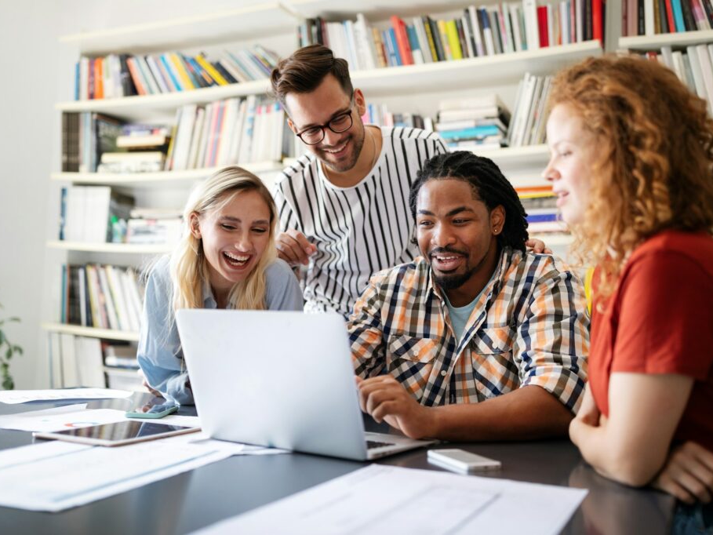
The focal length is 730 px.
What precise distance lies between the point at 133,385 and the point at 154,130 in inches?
50.3

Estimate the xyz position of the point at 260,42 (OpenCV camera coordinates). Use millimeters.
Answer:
(-475, -1106, 3594)

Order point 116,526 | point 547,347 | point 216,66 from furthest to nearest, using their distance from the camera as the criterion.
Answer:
point 216,66, point 547,347, point 116,526

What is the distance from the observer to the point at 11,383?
3396 millimetres

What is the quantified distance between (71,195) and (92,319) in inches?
26.0

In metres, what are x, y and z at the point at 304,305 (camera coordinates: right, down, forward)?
(-0.18, 0.13, 2.51)

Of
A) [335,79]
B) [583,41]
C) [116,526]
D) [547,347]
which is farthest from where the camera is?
[583,41]

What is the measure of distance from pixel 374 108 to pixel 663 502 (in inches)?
97.0

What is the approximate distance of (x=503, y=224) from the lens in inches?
68.4

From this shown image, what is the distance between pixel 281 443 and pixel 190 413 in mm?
444

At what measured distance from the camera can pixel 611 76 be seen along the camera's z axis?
1.01 meters

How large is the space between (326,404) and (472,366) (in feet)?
1.89

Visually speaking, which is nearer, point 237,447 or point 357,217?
point 237,447

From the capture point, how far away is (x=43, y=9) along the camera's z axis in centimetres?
393

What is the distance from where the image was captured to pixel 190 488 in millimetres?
923

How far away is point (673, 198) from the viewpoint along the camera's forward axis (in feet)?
3.20

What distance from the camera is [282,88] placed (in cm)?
200

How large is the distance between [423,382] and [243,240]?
692 mm

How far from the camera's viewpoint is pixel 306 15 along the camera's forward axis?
3.21 metres

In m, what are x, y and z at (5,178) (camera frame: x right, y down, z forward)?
(-1.82, -0.46, 3.78)

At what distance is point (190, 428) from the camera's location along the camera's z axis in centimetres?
130

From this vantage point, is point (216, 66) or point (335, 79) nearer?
point (335, 79)

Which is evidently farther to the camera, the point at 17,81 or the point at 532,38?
the point at 17,81
